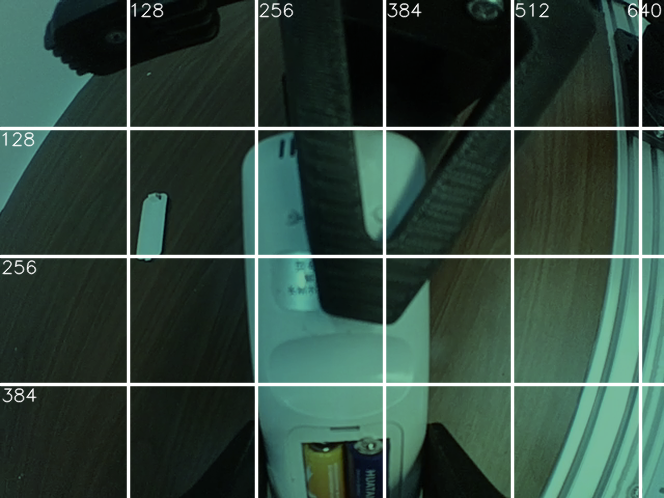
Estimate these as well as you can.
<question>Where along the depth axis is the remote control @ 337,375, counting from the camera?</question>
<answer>0.071 meters</answer>
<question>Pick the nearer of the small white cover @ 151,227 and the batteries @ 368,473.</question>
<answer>the batteries</answer>
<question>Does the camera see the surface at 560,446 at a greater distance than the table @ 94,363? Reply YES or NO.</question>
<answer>NO</answer>
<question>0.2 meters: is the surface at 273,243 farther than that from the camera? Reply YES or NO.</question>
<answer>NO</answer>
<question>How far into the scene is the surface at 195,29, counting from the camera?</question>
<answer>0.088 meters</answer>
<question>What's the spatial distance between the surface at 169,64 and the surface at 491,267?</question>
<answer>0.438 meters</answer>
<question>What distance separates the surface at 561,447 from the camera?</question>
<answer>0.174 meters</answer>
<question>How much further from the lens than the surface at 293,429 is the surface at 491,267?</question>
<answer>0.149 meters</answer>
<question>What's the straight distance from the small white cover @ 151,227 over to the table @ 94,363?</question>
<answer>0.132 meters</answer>
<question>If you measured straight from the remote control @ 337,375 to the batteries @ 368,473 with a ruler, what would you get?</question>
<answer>0.027 meters</answer>
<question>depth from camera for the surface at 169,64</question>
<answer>0.367 meters</answer>
